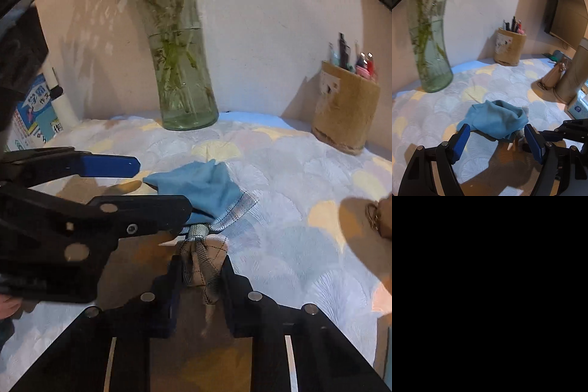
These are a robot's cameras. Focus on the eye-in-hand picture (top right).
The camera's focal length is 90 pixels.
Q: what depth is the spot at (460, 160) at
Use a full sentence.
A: The camera is separated from the spot at (460, 160) by 11.1 centimetres.
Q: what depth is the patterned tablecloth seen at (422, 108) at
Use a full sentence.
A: The camera is separated from the patterned tablecloth seen at (422, 108) by 15.8 centimetres.
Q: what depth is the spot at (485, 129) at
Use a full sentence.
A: The camera is separated from the spot at (485, 129) by 13.6 centimetres.
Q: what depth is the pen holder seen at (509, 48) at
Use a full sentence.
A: The camera is separated from the pen holder seen at (509, 48) by 24.7 centimetres.
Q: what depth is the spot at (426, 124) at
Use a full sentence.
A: The camera is separated from the spot at (426, 124) by 13.9 centimetres.
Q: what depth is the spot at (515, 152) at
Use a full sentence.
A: The camera is separated from the spot at (515, 152) by 12.5 centimetres.
